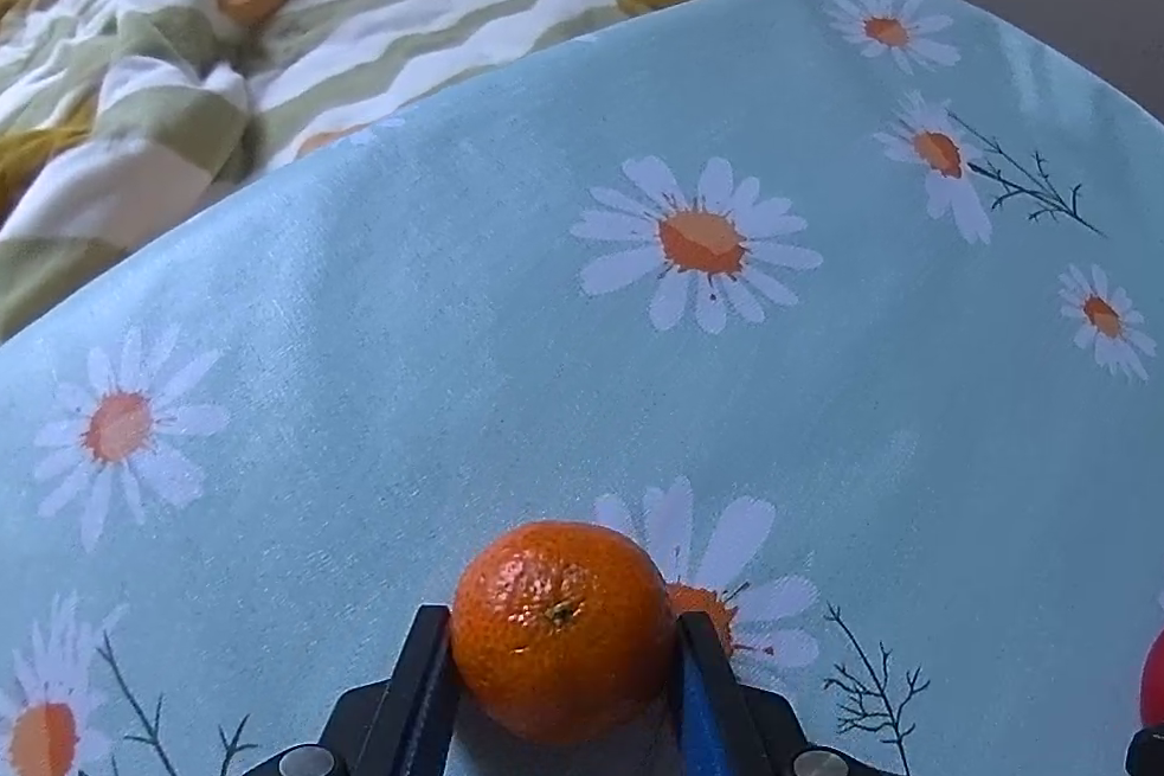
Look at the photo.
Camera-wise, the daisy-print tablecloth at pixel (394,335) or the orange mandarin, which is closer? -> orange mandarin
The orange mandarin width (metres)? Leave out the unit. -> 0.034
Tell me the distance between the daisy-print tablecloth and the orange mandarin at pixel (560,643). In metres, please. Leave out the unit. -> 0.089
